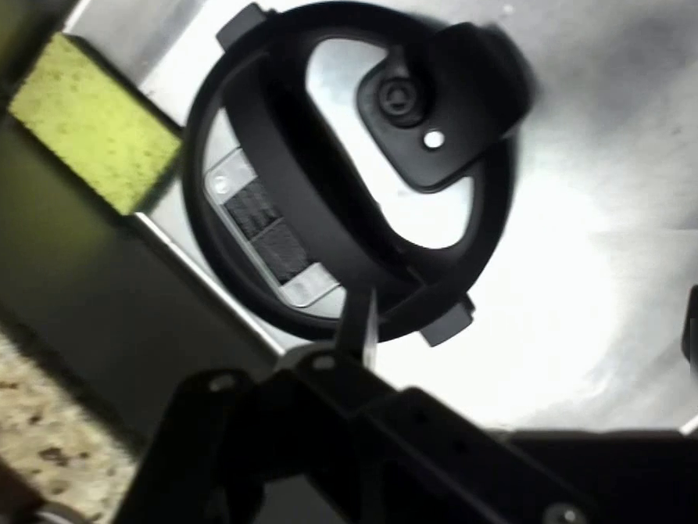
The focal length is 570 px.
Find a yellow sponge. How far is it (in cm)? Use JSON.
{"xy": [73, 105], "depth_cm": 40.6}
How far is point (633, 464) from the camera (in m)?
0.090
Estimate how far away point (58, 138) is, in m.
0.412
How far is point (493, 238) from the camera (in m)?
0.350
